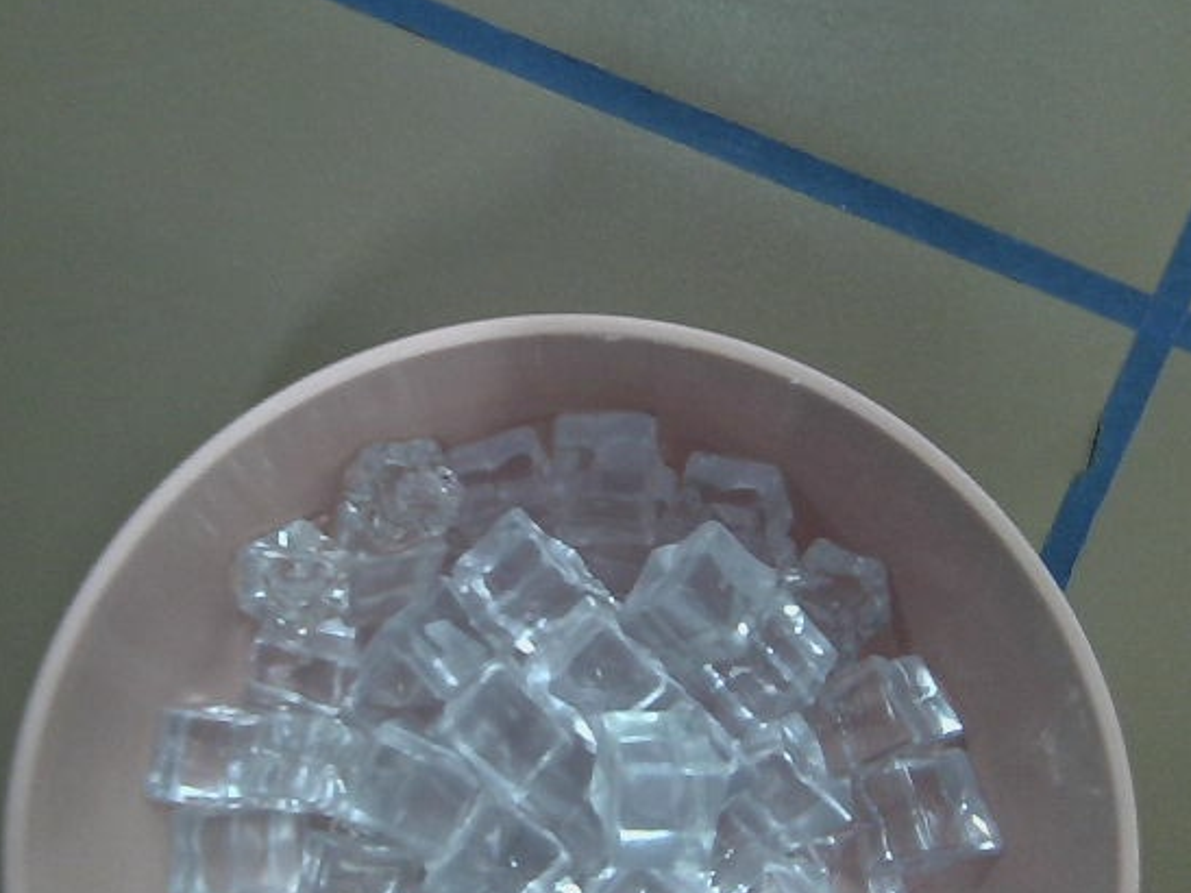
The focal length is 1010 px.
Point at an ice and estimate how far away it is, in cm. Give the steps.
Location: (238, 859)
Edge pixels: (173, 860), (299, 864)
Apparent size = √((299 − 173)² + (864 − 860)²) = 126 px
True size ≈ 2.7 cm
Depth = focal length × true size ÷ apparent size = 1010 × 2.7 ÷ 126 = 21.6 cm
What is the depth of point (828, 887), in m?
0.220
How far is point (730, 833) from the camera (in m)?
0.221
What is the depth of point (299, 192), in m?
0.268
